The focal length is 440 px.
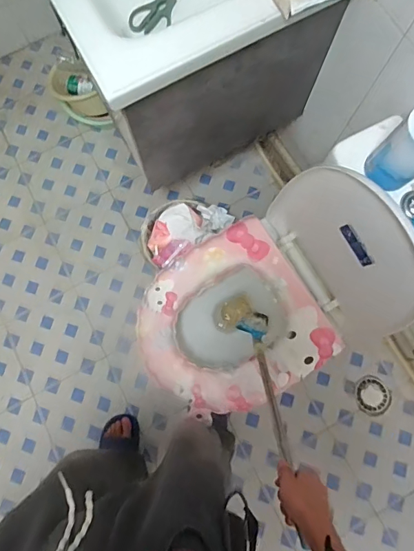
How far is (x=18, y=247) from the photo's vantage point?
4.910ft

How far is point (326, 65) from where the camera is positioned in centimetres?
96.0

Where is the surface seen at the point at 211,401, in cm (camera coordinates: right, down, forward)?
(0.7, 27.9, 103.7)

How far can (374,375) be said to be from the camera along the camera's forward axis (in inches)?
58.31

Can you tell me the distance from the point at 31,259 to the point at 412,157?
1.25 m

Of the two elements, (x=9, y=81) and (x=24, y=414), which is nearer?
(x=24, y=414)

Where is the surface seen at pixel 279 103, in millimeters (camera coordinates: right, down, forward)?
(179, -430, 1056)

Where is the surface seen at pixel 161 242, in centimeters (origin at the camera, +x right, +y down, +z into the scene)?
(-13.0, -9.7, 122.8)

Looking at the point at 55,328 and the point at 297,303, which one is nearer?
the point at 297,303

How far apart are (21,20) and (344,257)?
1.50m

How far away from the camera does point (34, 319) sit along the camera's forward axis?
1.48 meters

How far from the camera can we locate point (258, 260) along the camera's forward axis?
107.3 centimetres

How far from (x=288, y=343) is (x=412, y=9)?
0.71 m

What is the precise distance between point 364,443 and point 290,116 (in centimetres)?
102.0

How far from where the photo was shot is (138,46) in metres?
0.66

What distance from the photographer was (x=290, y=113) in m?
1.17

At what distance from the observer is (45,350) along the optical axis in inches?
57.84

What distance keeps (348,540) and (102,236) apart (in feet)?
3.96

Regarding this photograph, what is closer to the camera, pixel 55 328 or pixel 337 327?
pixel 337 327

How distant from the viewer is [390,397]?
4.849 feet

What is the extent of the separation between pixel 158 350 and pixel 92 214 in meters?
0.69

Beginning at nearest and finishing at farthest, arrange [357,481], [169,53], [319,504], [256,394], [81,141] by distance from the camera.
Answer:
[319,504]
[169,53]
[256,394]
[357,481]
[81,141]

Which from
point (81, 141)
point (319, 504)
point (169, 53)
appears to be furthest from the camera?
point (81, 141)
